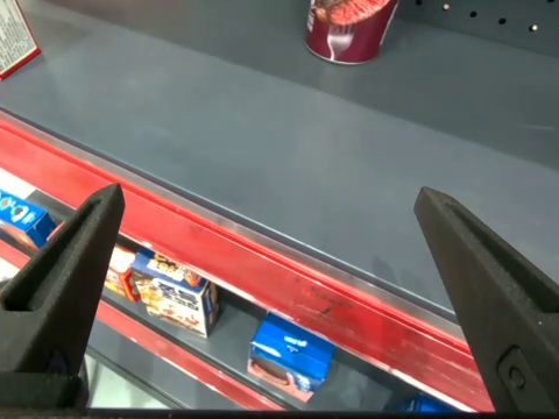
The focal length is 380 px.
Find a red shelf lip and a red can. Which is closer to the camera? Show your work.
Red shelf lip: at (384, 329), depth ≈ 24.2 cm
Red can: at (348, 22), depth ≈ 32.5 cm
Comparison: 24.2 < 32.5
Answer: red shelf lip
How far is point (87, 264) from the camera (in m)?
0.096
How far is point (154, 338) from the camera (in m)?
0.601
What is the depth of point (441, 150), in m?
0.307
